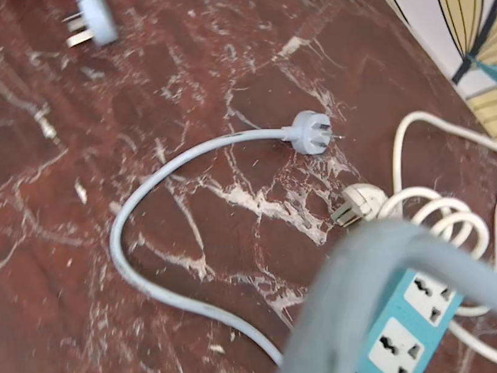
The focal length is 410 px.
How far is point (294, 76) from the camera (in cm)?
40.0
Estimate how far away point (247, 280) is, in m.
0.32
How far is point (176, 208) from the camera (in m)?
0.32
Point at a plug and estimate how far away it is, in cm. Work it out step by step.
Pixel: (307, 133)
Opposite edges: (297, 150), (325, 114)
Apparent span = sqrt((325 - 297)^2 + (150 - 114)^2) = 46 px
Actual span ≈ 4.0 cm
Distance from the camera = focal length * actual span / apparent span = 410 * 4.0 / 46 = 35.7 cm
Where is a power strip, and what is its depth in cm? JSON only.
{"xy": [409, 329], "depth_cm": 30.0}
